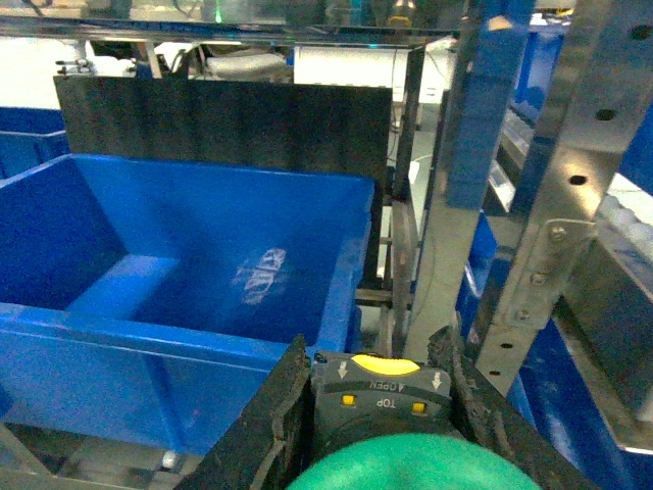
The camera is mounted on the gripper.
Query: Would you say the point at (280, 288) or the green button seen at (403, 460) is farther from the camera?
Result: The point at (280, 288)
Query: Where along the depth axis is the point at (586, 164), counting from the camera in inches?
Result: Roughly 11.3 in
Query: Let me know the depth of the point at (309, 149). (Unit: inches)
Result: Roughly 22.0 in
